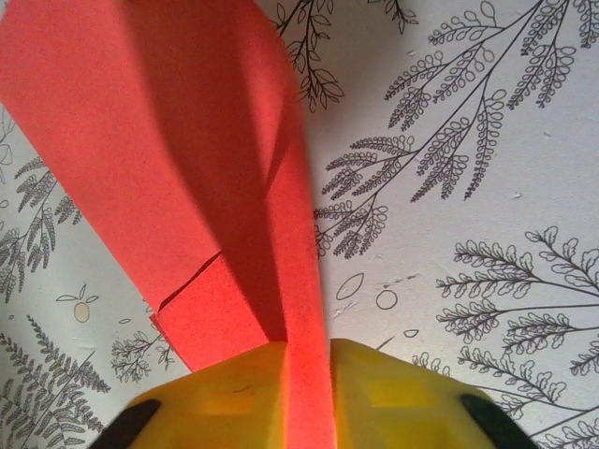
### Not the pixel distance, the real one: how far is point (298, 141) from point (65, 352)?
Somewhere around 130 millimetres.

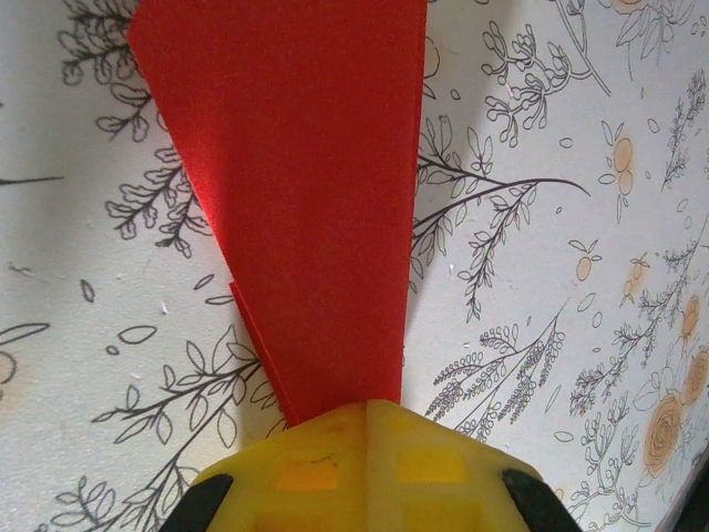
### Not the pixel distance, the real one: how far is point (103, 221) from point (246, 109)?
Somewhere around 28 millimetres.

